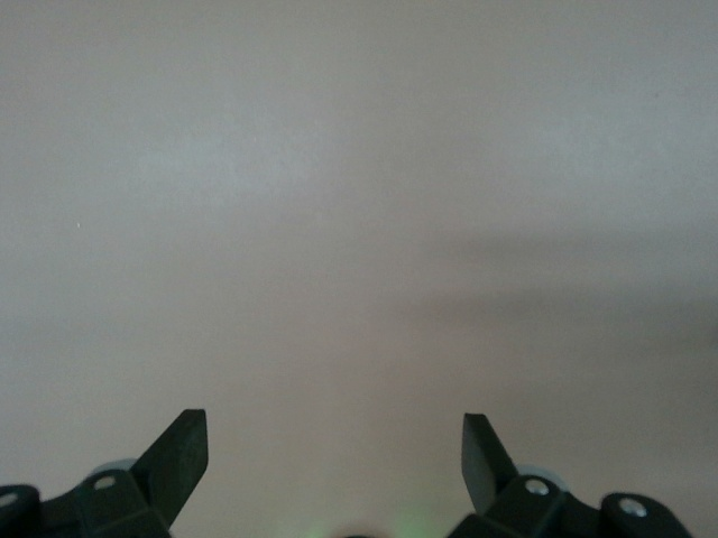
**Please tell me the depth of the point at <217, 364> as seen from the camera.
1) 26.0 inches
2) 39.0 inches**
1

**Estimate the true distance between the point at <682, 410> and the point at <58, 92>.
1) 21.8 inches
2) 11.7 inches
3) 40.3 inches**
3

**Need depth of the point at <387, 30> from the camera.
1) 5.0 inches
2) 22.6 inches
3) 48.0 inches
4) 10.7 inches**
2

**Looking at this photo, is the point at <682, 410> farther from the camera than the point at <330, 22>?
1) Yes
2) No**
1

